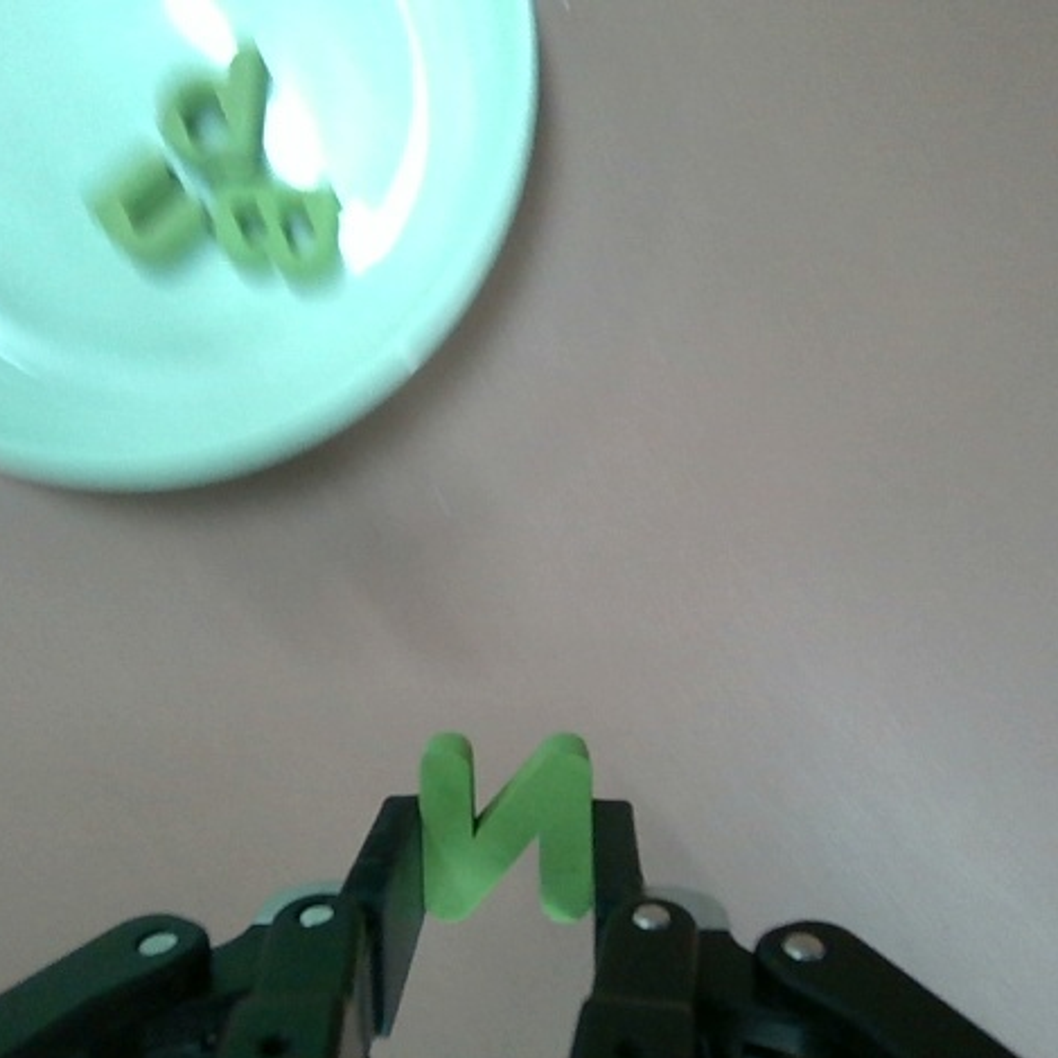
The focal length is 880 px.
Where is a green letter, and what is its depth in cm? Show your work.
Pixel: (544, 806)
Endpoints: (422, 827), (592, 827)
Size in pixels = 592 − 422 = 170 px
True size ≈ 3.0 cm
Depth = focal length × true size / size in pixels = 880 × 3.0 / 170 = 15.5 cm
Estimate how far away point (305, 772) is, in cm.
23.9
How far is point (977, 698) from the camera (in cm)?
24.6
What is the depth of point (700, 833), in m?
0.245
